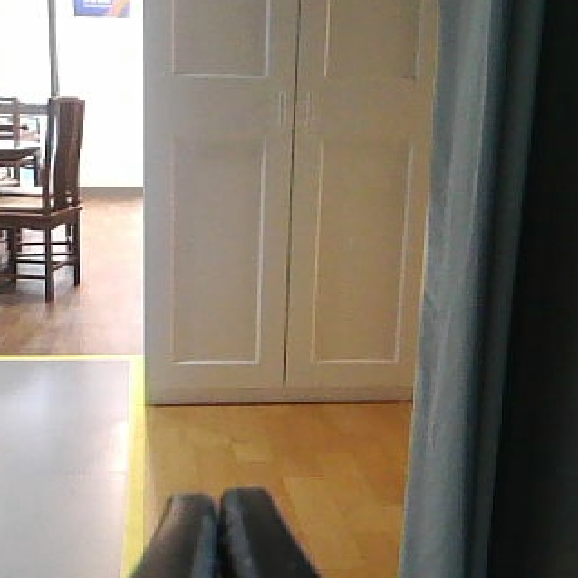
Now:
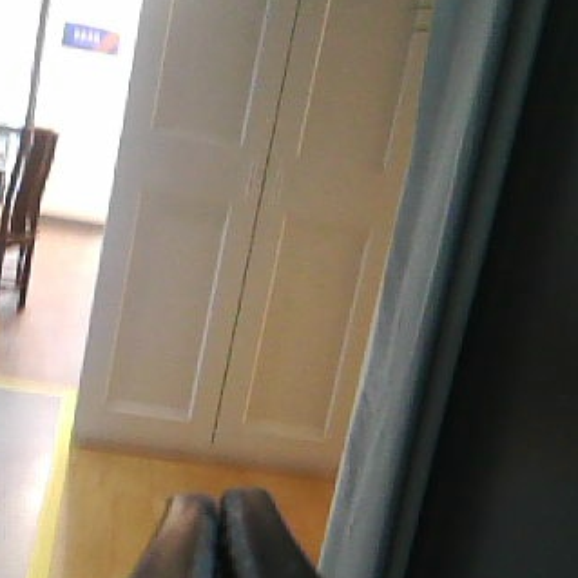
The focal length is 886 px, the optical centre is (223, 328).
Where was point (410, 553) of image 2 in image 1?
[497, 456]
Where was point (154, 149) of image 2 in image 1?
[179, 96]
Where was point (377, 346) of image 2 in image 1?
[433, 251]
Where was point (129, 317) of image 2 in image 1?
[182, 271]
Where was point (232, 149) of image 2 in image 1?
[258, 82]
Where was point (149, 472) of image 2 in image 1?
[226, 420]
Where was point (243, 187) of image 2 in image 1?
[275, 119]
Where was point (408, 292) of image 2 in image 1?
[456, 188]
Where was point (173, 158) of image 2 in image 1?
[199, 102]
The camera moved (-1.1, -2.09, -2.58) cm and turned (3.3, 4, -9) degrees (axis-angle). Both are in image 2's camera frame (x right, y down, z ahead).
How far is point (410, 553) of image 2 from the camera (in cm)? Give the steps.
In image 1: (497, 456)
Lens distortion: small
Corrected for the turn = (497, 456) rotated by (-3.3, -4, 9) degrees = (406, 542)
Shift in y = 542 - 553 = -11 px
Pixels from centre = 542 - 328 = 214 px
Depth = (focal length · move down - pixels from centre · move ahead) / shift = (886 · (-2.09) - 214 · (-2.58)) / (-11) = (-1851.74 - (-552.12)) / (-11) = -1299.62 / (-11) = 118.1 cm
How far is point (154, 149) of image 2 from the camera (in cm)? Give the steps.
In image 1: (179, 96)
Lens distortion: small
Corrected for the turn = (179, 96) rotated by (-3.3, -4, 9) degrees = (151, 140)
Shift in y = 140 - 149 = -9 px, too small to triangulate
Estimated depth ≈ 266.6 cm
